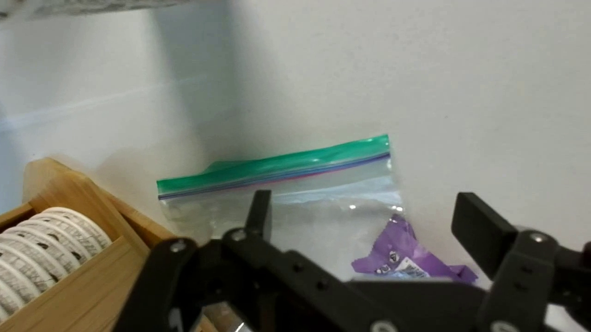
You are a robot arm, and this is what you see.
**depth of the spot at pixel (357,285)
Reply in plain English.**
The depth of the spot at pixel (357,285) is 9.2 centimeters.

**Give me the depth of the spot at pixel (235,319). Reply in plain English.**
The camera sees the spot at pixel (235,319) at a depth of 28.9 centimeters.

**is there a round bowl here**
nope

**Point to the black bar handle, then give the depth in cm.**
I can't see the black bar handle here.

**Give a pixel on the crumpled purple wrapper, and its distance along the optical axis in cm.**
(411,257), 20.5 centimeters

